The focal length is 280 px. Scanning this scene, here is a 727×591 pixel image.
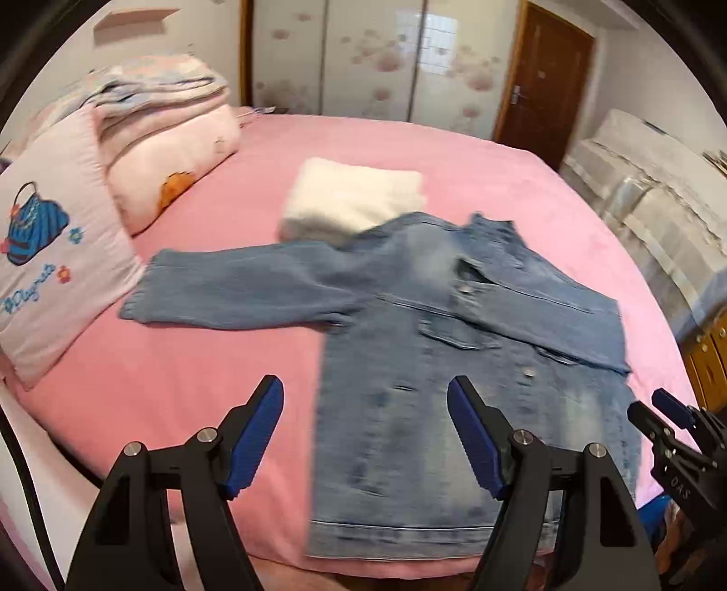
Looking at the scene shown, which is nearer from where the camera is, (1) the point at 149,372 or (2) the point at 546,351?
(1) the point at 149,372

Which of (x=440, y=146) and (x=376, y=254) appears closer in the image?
(x=376, y=254)

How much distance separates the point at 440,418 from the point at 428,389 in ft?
0.129

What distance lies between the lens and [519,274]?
48.7 centimetres

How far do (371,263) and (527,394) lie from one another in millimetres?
297

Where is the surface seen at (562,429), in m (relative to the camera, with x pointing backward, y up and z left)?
(-0.286, -0.164, -0.273)

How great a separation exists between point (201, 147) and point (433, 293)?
2.586 feet

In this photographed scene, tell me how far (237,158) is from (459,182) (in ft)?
2.438

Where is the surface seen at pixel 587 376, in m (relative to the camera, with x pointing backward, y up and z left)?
(-0.345, -0.111, -0.373)

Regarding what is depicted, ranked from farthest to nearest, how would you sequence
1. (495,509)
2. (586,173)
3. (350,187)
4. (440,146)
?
(586,173) → (440,146) → (350,187) → (495,509)

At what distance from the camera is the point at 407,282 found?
16.96 inches

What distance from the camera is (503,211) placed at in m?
0.674

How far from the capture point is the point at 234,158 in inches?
31.76

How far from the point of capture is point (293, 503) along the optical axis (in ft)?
0.758

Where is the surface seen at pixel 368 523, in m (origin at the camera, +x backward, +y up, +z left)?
(-0.222, -0.215, -0.005)

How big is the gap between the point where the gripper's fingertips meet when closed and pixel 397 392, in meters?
0.205

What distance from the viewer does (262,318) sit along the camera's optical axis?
1.192 ft

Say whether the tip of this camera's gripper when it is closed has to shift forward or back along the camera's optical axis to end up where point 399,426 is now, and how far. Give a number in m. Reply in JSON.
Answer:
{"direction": "forward", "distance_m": 0.164}

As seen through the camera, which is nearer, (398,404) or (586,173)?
(398,404)

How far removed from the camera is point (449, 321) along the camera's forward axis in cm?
39.8

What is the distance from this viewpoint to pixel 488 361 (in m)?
0.359

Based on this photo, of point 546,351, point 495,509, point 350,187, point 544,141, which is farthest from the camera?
point 544,141

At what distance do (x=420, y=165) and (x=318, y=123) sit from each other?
0.676 metres

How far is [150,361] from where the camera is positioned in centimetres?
31.0

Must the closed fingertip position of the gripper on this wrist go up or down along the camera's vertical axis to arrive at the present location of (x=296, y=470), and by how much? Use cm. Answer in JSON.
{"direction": "down", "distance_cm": 13.4}

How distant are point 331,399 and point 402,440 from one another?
92 millimetres

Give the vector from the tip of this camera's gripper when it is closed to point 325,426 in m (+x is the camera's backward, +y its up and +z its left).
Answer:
(-0.156, -0.094, 0.041)
